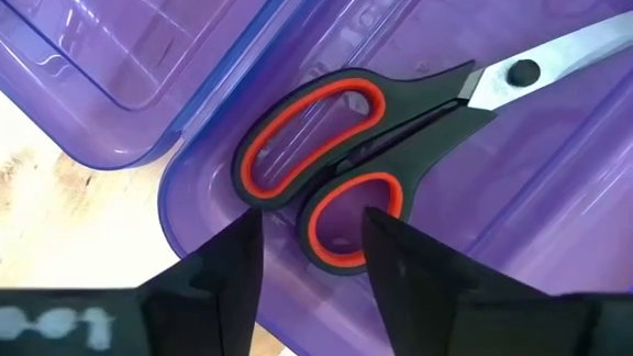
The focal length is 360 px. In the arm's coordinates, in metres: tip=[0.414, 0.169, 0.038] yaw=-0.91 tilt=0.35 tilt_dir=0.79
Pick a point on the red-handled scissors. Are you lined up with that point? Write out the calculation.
Red-handled scissors: at (370, 164)
Where the gripper would land: (314, 215)
Error right in the image ≈ 0.019 m
Error up in the image ≈ 0.018 m
Image right, in the arm's axes = (cos(yaw), sin(yaw)) = (cos(-0.91), sin(-0.91)) = (0.614, -0.790)
Image up, in the arm's axes = (-sin(yaw), cos(yaw)) = (0.790, 0.614)
Move = error right × image right + error up × image up = 0.019 × (0.614, -0.790) + 0.018 × (0.790, 0.614) = (0.026, -0.004) m
Goal = tip + move = (0.414, 0.169) + (0.026, -0.004) = (0.440, 0.165) m
Distance to move = √(0.026² + (-0.004)²) = 0.026 m
Lined up (within 0.02 m)? 0.026 ≥ 0.02, so no
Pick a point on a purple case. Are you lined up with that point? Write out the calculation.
Purple case: at (545, 224)
Where the gripper would land: (314, 215)
Error right in the image ≈ 0.088 m
Error up in the image ≈ -0.006 m
Image right, in the arm's axes = (cos(yaw), sin(yaw)) = (cos(-0.91), sin(-0.91)) = (0.614, -0.790)
Image up, in the arm's axes = (-sin(yaw), cos(yaw)) = (0.790, 0.614)
Move = error right × image right + error up × image up = 0.088 × (0.614, -0.790) + (-0.006) × (0.790, 0.614) = (0.049, -0.073) m
Goal = tip + move = (0.414, 0.169) + (0.049, -0.073) = (0.463, 0.096) m
Distance to move = √(0.049² + (-0.073)²) = 0.088 m
Lined up (within 0.02 m)? 0.088 ≥ 0.02, so no
